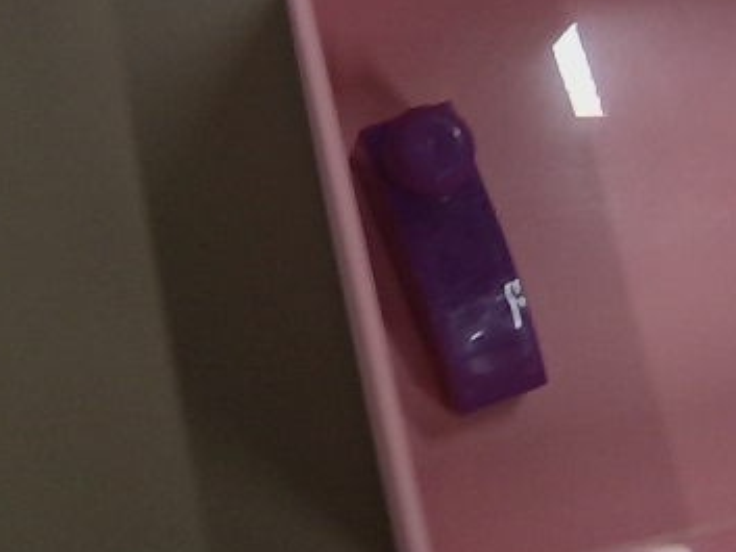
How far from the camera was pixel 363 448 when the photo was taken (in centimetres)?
32.5

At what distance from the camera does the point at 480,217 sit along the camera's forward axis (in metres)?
0.296

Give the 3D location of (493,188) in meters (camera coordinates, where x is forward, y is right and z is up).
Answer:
(0.337, 0.044, 0.031)

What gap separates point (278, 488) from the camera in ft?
1.050

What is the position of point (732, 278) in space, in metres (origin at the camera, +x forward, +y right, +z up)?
(0.344, 0.130, -0.001)

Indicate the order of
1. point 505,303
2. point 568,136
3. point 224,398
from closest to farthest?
point 505,303, point 224,398, point 568,136

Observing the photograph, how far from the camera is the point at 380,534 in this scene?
323 millimetres

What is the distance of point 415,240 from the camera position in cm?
29.4

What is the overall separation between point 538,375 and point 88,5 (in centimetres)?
19.6

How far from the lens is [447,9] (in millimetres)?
343

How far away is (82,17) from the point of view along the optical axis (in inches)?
12.91

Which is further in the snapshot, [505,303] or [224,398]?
[224,398]

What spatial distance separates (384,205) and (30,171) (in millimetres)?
120

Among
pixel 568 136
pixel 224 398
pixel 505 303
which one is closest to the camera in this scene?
pixel 505 303

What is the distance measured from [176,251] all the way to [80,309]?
3.6 cm

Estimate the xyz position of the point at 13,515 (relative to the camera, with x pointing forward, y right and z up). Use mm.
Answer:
(310, -111, -75)

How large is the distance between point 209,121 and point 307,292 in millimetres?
67

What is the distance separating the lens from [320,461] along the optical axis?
323mm

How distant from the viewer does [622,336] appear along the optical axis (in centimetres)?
33.7

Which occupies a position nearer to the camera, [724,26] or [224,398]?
[224,398]

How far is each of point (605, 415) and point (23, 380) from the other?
0.193 m

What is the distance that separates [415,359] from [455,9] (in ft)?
0.412
